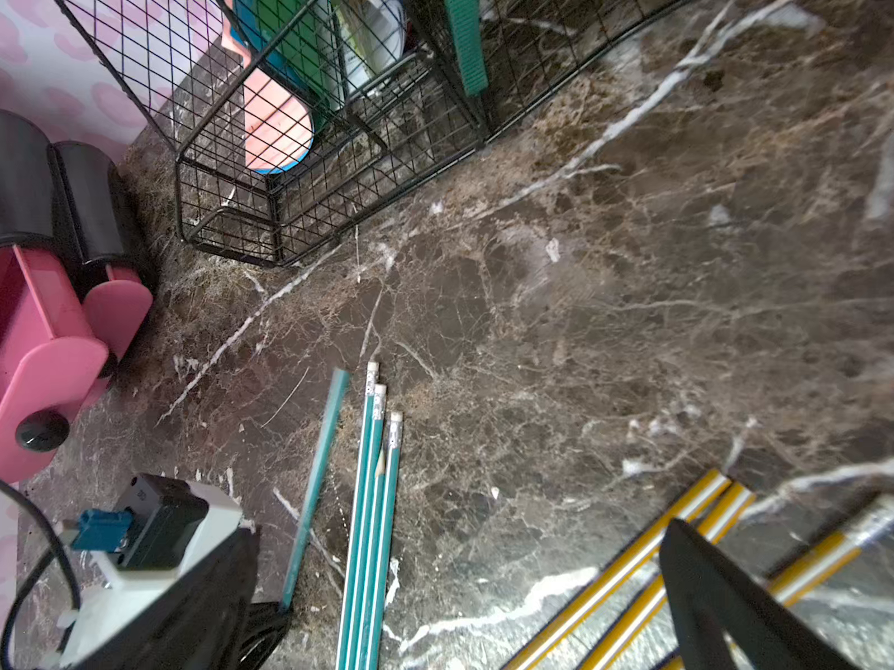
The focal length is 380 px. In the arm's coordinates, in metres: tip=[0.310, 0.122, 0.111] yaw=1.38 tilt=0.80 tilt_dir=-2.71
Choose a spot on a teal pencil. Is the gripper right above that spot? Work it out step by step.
Teal pencil: pixel (374, 366)
Spot straight below the gripper: (558, 482)
Error right in the image ~ -0.109 m
Error up in the image ~ 0.055 m
Image right, in the arm's axes = (cos(yaw), sin(yaw)) = (cos(1.38), sin(1.38)) = (0.190, 0.982)
Image up, in the arm's axes = (-sin(yaw), cos(yaw)) = (-0.982, 0.190)
Move = error right * image right + error up * image up = -0.109 * (0.190, 0.982) + 0.055 * (-0.982, 0.190) = (-0.075, -0.097) m
New position = tip + move = (0.310, 0.122) + (-0.075, -0.097) = (0.235, 0.025) m
Distance to move = sqrt((-0.075)**2 + (-0.097)**2) = 0.123 m
Lined up (within 0.02 m)? 0.123 >= 0.02, so no
